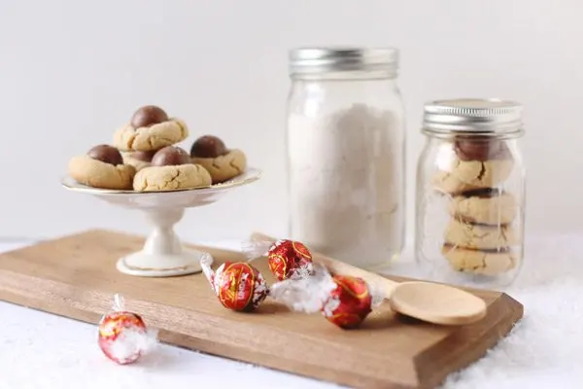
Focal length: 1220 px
Measured in 3D, the distance from the glass mason jar of flour at (347, 153) to the white pedestal cake stand at (162, 223) is 155 mm.
The scene depth at the wooden spoon is 810 mm.
The distance from the camera to point (334, 159) is 957 mm.
